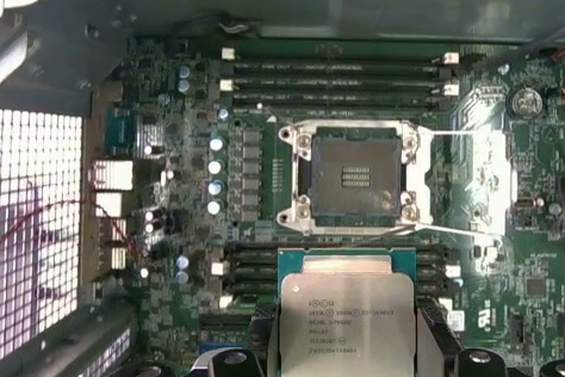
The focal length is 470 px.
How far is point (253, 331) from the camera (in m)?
0.13
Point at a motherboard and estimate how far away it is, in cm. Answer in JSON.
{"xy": [275, 144], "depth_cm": 31.3}
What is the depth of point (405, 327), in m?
0.14
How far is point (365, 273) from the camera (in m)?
0.14
